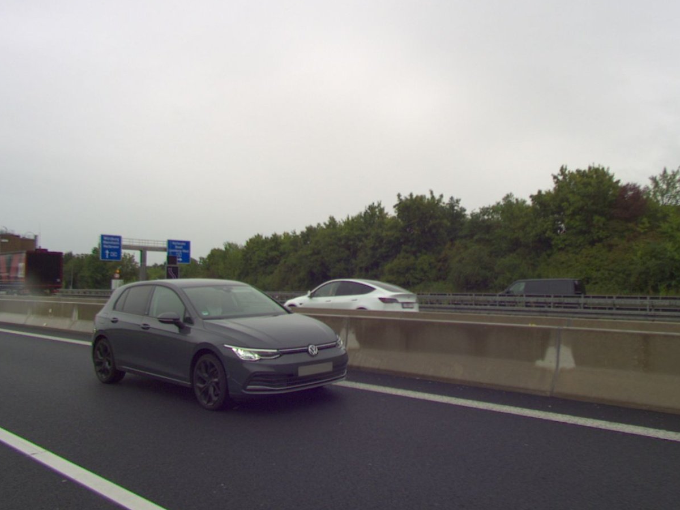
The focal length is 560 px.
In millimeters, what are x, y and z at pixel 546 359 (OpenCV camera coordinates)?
(2552, 1255, 6855)

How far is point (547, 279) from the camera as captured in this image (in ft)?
165

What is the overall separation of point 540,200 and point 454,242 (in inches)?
496

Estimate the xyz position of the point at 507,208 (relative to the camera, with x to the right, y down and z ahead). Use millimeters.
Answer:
(17351, -4637, 57695)

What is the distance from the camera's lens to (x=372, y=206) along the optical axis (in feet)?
252

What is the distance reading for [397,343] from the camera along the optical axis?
8.42 m

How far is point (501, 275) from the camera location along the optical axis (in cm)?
5252

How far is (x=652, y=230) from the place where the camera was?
46251 mm

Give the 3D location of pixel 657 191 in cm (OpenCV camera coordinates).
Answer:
(2649, -512, 4631)

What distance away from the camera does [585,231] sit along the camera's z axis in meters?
49.4

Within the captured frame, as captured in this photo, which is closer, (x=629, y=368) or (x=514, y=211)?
(x=629, y=368)

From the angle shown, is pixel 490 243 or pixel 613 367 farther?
pixel 490 243

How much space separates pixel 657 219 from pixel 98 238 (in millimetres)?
68840

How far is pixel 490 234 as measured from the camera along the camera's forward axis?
206 feet

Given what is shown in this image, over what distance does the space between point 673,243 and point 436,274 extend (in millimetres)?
24192

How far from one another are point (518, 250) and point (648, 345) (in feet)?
170

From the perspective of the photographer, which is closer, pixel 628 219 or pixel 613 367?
pixel 613 367

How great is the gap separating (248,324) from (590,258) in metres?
46.1

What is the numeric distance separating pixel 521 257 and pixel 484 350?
49552mm

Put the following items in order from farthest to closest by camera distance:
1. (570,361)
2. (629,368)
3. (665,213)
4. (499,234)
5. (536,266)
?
(499,234)
(536,266)
(665,213)
(570,361)
(629,368)

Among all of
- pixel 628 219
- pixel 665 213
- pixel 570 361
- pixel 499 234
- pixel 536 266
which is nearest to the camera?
pixel 570 361

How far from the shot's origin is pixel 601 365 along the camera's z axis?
251 inches

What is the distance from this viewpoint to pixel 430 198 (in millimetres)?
67310
